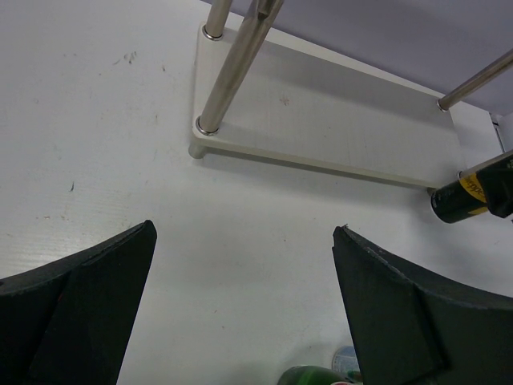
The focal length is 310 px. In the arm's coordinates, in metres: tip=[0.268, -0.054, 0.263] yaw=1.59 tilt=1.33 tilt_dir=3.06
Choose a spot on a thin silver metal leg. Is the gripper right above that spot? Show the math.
Thin silver metal leg: at (262, 11)
Where the gripper would land: (166, 293)
Offset right in the image ≈ 0.013 m
Offset up in the image ≈ 0.178 m
Image right, in the arm's axes = (cos(yaw), sin(yaw)) = (cos(1.59), sin(1.59)) = (-0.019, 1.000)
Image up, in the arm's axes = (-sin(yaw), cos(yaw)) = (-1.000, -0.019)
Move = offset right × image right + offset up × image up = 0.013 × (-0.019, 1.000) + 0.178 × (-1.000, -0.019) = (-0.178, 0.010) m
Target = tip + move = (0.268, -0.054) + (-0.178, 0.010) = (0.090, -0.044) m
Distance to move = √((-0.178)² + 0.010²) = 0.178 m
Lined up (within 0.02 m)? 0.178 ≥ 0.02, so no
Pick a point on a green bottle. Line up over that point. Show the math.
Green bottle: at (310, 373)
Where the gripper would land: (166, 293)
Offset right in the image ≈ 0.156 m
Offset up in the image ≈ -0.080 m
Image right, in the arm's axes = (cos(yaw), sin(yaw)) = (cos(1.59), sin(1.59)) = (-0.019, 1.000)
Image up, in the arm's axes = (-sin(yaw), cos(yaw)) = (-1.000, -0.019)
Move = offset right × image right + offset up × image up = 0.156 × (-0.019, 1.000) + (-0.080) × (-1.000, -0.019) = (0.077, 0.158) m
Target = tip + move = (0.268, -0.054) + (0.077, 0.158) = (0.345, 0.104) m
Distance to move = √(0.077² + 0.158²) = 0.176 m
Lined up before moving (within 0.02 m)? 0.176 ≥ 0.02, so no
